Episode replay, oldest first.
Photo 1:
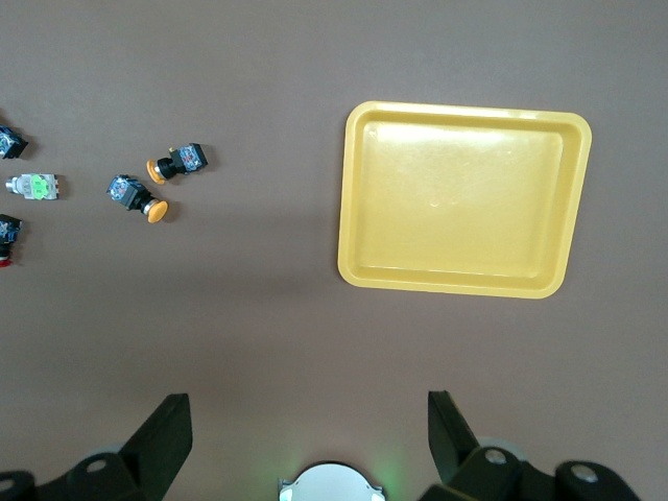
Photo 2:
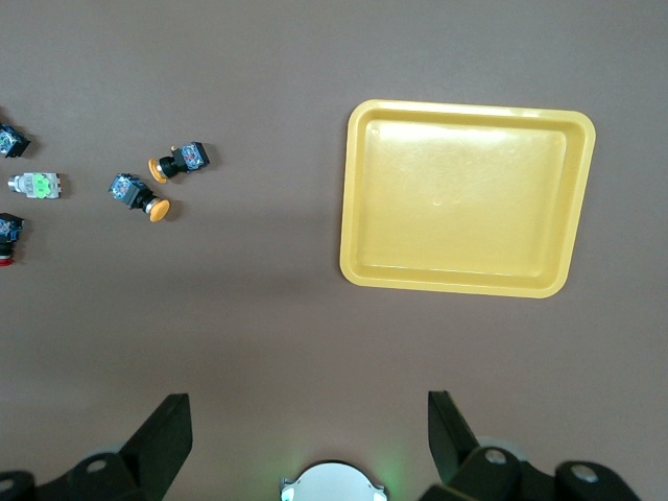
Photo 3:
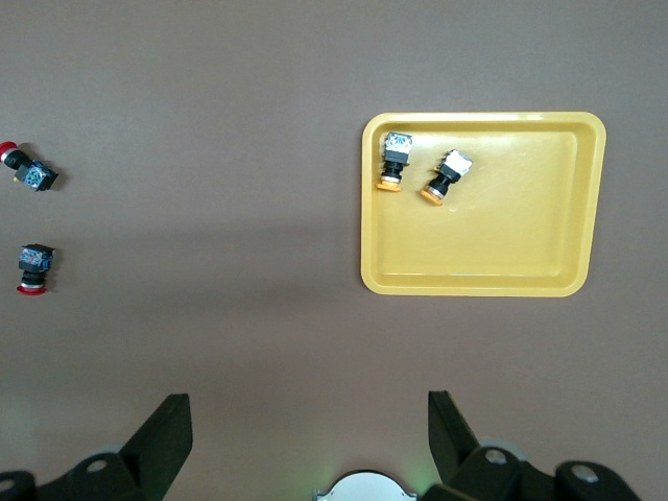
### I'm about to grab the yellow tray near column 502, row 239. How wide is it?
33.8 centimetres.

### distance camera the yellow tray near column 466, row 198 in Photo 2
59.2 centimetres.

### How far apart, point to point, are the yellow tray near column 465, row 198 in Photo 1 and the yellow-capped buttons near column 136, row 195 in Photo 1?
48.2 centimetres.

